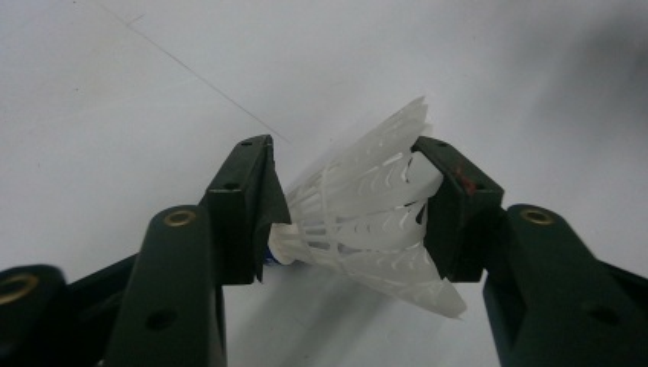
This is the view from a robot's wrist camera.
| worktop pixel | (153,92) |
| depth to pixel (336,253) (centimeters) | 9.9 |
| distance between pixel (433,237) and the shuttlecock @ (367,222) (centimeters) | 1.8 |
